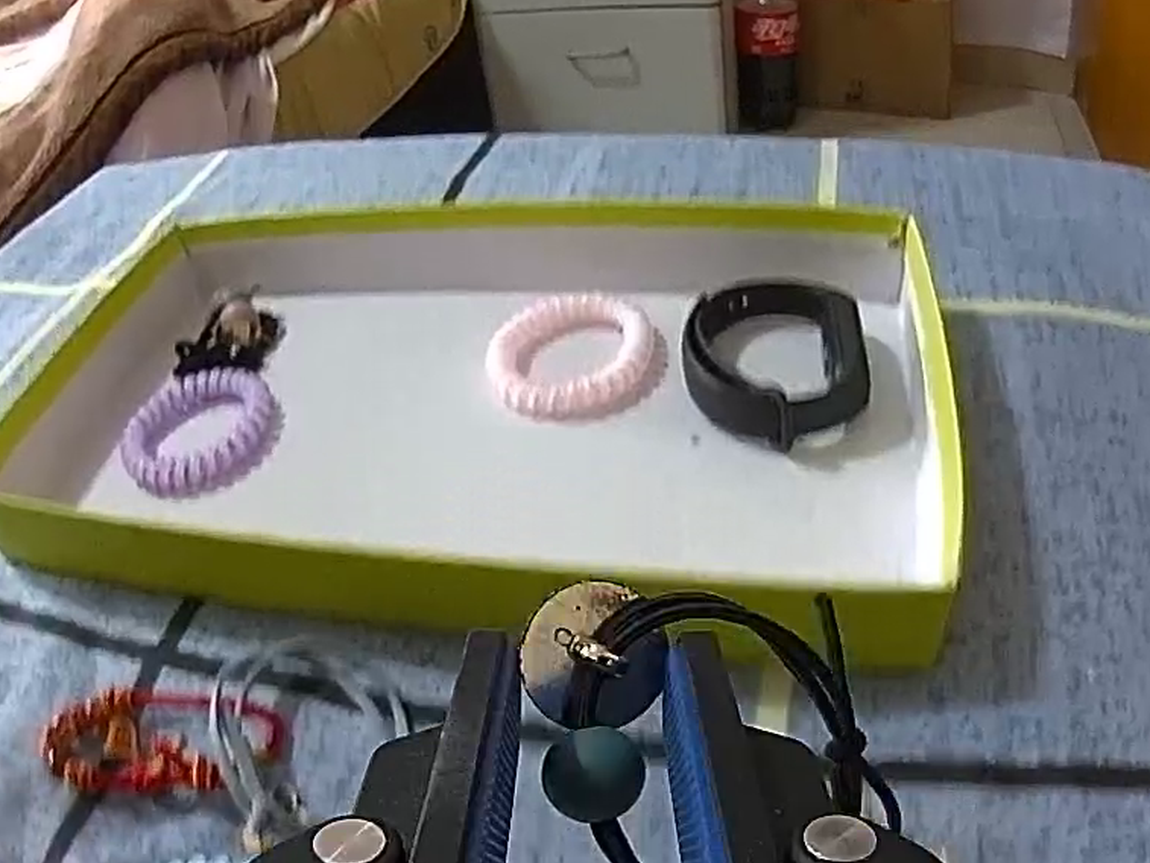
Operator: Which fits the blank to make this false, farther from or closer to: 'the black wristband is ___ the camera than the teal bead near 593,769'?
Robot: closer to
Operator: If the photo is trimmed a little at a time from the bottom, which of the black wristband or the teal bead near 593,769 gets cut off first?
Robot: the teal bead
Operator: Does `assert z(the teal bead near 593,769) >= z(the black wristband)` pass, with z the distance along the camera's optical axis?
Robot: no
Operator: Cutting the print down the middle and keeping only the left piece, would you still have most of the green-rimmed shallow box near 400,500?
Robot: yes
